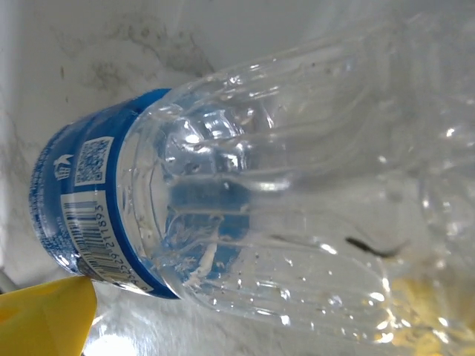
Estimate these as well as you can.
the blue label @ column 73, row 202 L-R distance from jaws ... Left by 48 mm
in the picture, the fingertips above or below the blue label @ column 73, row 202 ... Below
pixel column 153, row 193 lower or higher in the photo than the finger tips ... Higher
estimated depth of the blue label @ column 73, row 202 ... 83 mm
